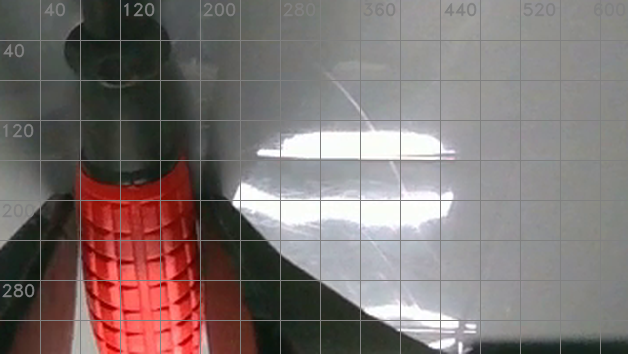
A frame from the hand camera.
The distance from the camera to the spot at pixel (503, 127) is 5.7 inches.
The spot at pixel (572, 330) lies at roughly 7.4 inches from the camera.
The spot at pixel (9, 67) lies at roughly 4.9 inches from the camera.
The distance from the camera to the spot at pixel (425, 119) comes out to 5.6 inches.
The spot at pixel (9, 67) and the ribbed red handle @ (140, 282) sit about 1.8 inches from each other.
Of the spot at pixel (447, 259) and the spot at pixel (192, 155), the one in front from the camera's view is the spot at pixel (192, 155).
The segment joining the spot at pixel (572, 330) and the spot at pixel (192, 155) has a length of 3.9 inches.
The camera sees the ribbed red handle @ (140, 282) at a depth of 5.5 inches.
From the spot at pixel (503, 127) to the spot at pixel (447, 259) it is 1.4 inches.
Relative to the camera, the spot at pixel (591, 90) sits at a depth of 5.6 inches.
